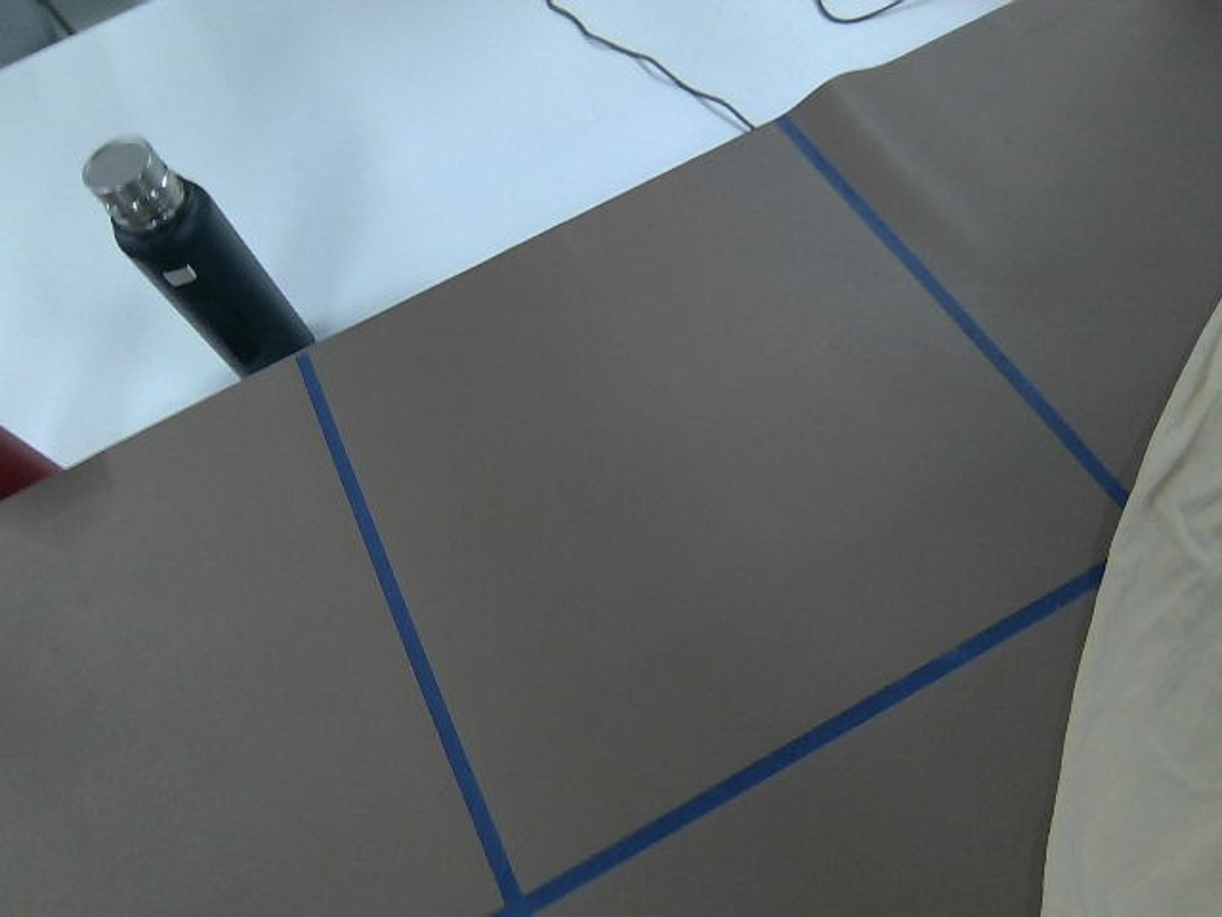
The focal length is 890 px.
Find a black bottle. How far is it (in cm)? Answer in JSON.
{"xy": [201, 266], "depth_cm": 61.2}
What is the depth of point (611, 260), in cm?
64.1
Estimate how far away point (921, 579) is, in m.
0.502
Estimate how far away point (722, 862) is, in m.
0.451
